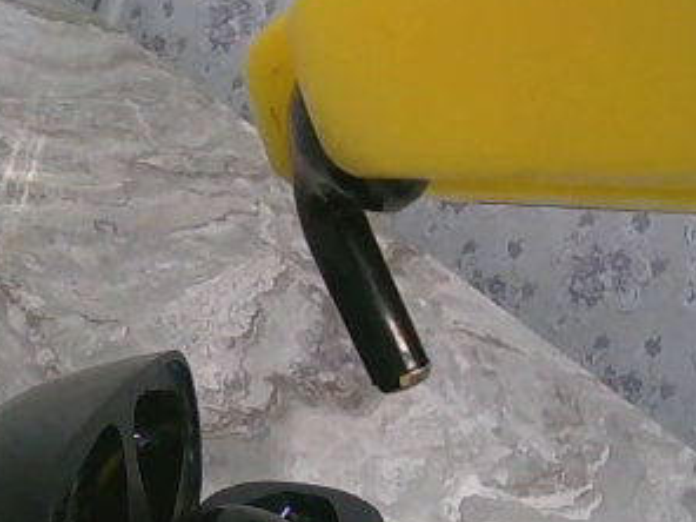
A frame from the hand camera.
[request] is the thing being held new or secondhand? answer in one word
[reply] unknown
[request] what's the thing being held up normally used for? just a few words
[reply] listening to audio
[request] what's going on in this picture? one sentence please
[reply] a yellow gripper is holding a black earbud above a grey marbled surface, with an open dark case at the bottom left.
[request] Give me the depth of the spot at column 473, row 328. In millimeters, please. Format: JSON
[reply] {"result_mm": 570}
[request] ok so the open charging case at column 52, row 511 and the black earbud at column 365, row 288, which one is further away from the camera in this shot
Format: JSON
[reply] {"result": "black earbud"}
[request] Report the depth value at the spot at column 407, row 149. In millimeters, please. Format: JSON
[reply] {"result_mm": 71}
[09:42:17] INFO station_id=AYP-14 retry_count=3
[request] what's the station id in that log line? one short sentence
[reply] the station id is AYP-14.
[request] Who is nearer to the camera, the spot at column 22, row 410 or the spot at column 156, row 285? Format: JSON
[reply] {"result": "spot at column 22, row 410"}
